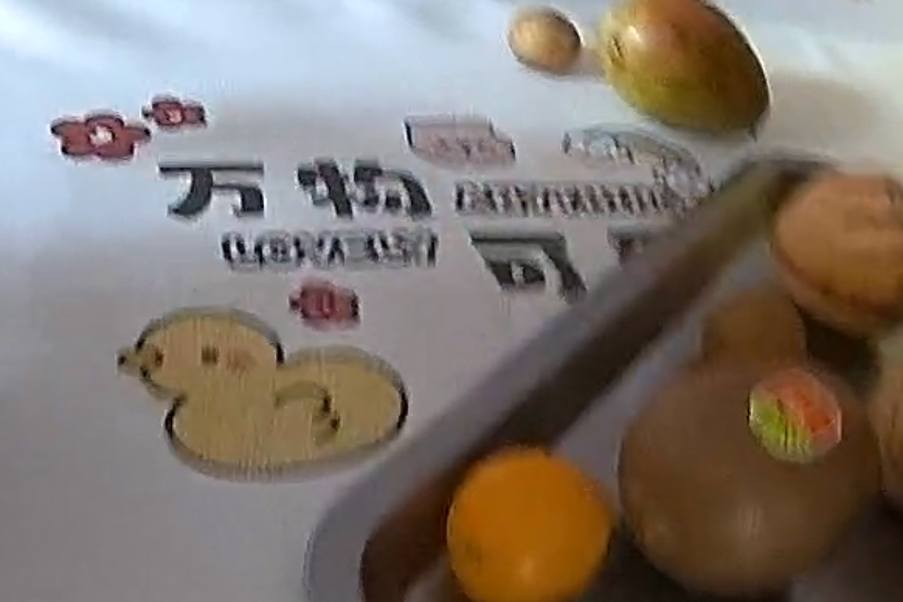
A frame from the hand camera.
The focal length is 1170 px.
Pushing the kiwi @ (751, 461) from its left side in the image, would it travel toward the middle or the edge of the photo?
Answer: The edge
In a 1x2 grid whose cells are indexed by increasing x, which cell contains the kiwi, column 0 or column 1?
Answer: Column 1
